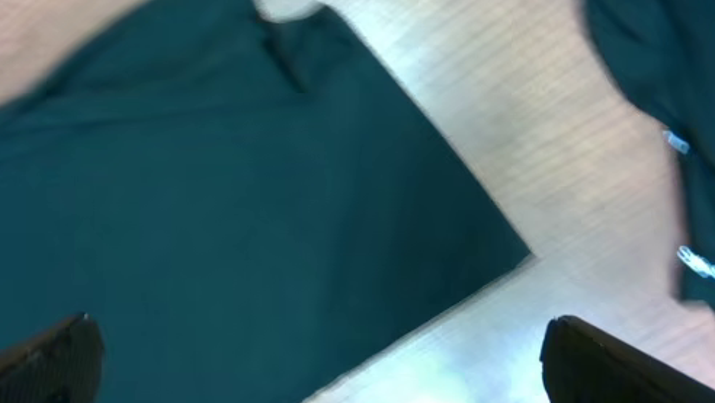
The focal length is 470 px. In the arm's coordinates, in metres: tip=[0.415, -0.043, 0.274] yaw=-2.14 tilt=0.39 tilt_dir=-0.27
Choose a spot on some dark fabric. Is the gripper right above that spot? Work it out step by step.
Dark fabric: pixel (217, 195)
Spot straight below the gripper: (366, 192)
Gap right in the image ≈ -0.124 m
Gap up in the image ≈ -0.005 m
Image right, in the arm's axes = (cos(yaw), sin(yaw)) = (cos(-2.14), sin(-2.14)) = (-0.539, -0.842)
Image up, in the arm's axes = (-sin(yaw), cos(yaw)) = (0.842, -0.539)
Move = gap right · image right + gap up · image up = -0.124 · (-0.539, -0.842) + (-0.005) · (0.842, -0.539) = (0.063, 0.107) m
Goal = tip + move = (0.415, -0.043) + (0.063, 0.107) = (0.478, 0.064) m
Length of the move = √(0.063² + 0.107²) = 0.124 m
Lined up (within 0.02 m)? 0.124 ≥ 0.02, so no
